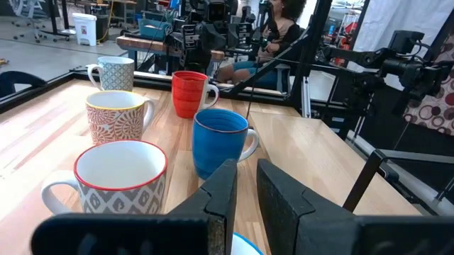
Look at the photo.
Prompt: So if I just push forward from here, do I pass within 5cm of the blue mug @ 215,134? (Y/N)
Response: N.

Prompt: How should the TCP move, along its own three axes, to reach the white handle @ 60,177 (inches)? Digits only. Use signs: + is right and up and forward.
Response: (-6.5, -2.3, 3.4)

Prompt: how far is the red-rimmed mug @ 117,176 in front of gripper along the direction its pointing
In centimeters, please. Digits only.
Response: 12.4

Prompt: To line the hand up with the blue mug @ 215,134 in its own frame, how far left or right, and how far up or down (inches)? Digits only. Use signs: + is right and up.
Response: (-1.2, -2.5)

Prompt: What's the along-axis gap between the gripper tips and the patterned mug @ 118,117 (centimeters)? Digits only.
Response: 22.6

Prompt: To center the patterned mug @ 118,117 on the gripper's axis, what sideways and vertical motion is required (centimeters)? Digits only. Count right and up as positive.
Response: (-17.3, -4.4)

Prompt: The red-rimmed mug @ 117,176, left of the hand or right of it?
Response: left

